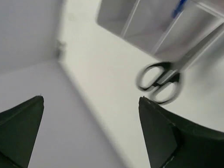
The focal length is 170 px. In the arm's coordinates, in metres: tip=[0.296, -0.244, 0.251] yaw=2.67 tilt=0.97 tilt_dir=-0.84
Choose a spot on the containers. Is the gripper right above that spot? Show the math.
Containers: pixel (143, 18)
Spot straight below the gripper: (195, 51)
Error right in the image ~ -0.077 m
Error up in the image ~ 0.034 m
Image right, in the arm's axes = (cos(yaw), sin(yaw)) = (cos(2.67), sin(2.67)) = (-0.891, 0.454)
Image up, in the arm's axes = (-sin(yaw), cos(yaw)) = (-0.454, -0.891)
Move = error right * image right + error up * image up = -0.077 * (-0.891, 0.454) + 0.034 * (-0.454, -0.891) = (0.053, -0.065) m
Target = tip + move = (0.296, -0.244) + (0.053, -0.065) = (0.349, -0.309) m
Length of the move = sqrt(0.053**2 + (-0.065)**2) = 0.084 m
Lined up (within 0.02 m)? 0.084 >= 0.02, so no
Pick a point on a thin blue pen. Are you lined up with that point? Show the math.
Thin blue pen: pixel (182, 1)
Spot straight below the gripper: (195, 51)
Error right in the image ~ -0.017 m
Error up in the image ~ 0.066 m
Image right, in the arm's axes = (cos(yaw), sin(yaw)) = (cos(2.67), sin(2.67)) = (-0.891, 0.454)
Image up, in the arm's axes = (-sin(yaw), cos(yaw)) = (-0.454, -0.891)
Move = error right * image right + error up * image up = -0.017 * (-0.891, 0.454) + 0.066 * (-0.454, -0.891) = (-0.015, -0.067) m
Target = tip + move = (0.296, -0.244) + (-0.015, -0.067) = (0.281, -0.311) m
Length of the move = sqrt((-0.015)**2 + (-0.067)**2) = 0.069 m
Lined up (within 0.02 m)? 0.069 >= 0.02, so no
